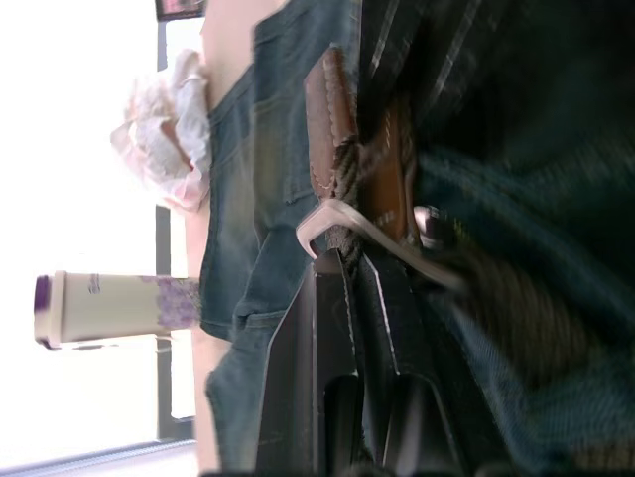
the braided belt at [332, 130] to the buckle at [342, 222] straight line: 3 centimeters.
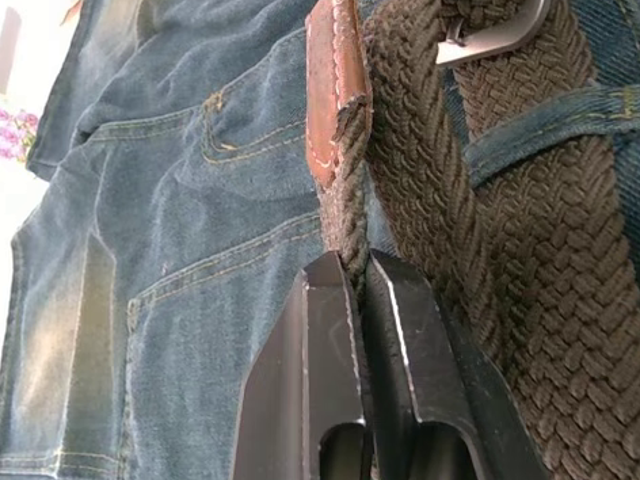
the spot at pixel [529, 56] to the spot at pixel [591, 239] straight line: 5 centimeters.
